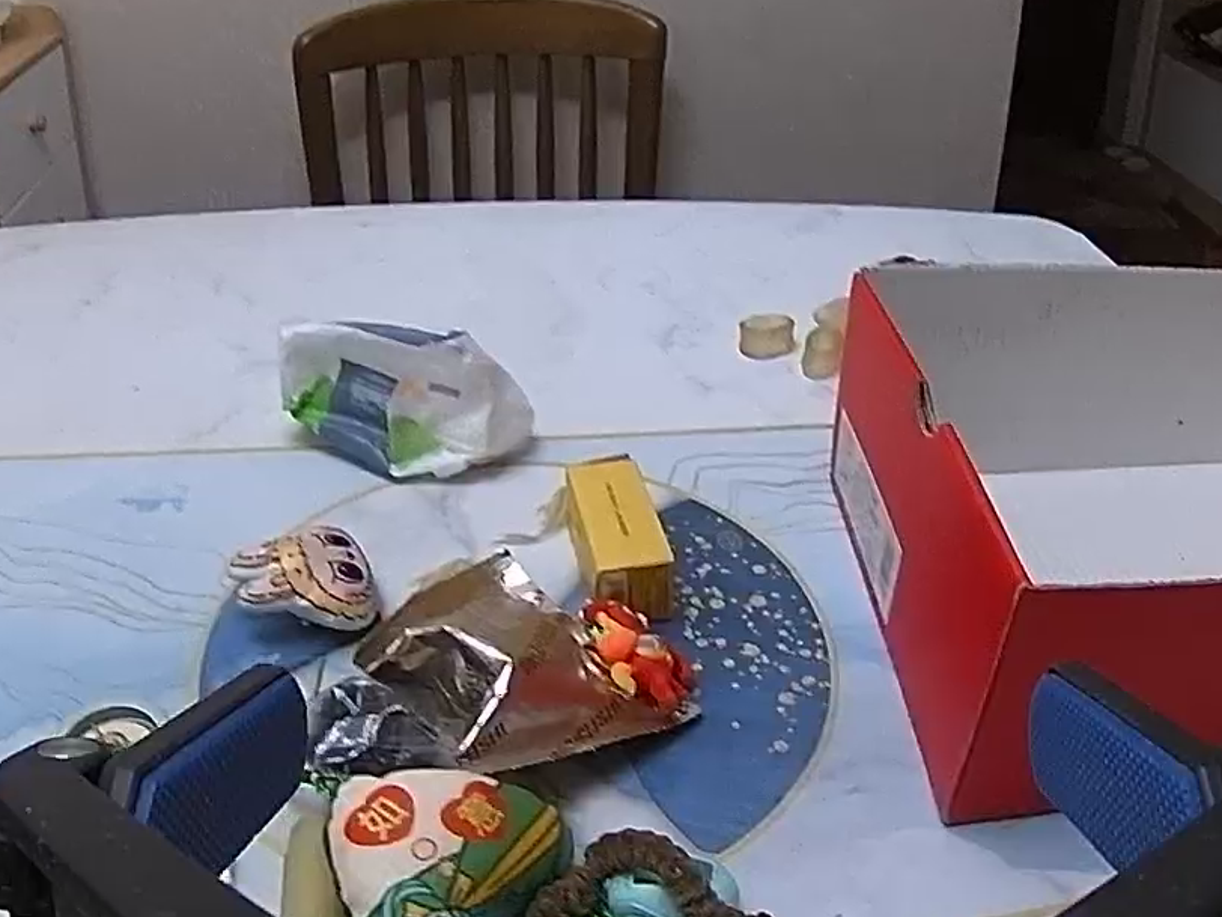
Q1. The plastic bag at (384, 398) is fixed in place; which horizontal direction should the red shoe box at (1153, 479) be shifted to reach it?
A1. left

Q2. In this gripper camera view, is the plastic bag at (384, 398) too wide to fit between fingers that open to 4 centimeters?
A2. yes

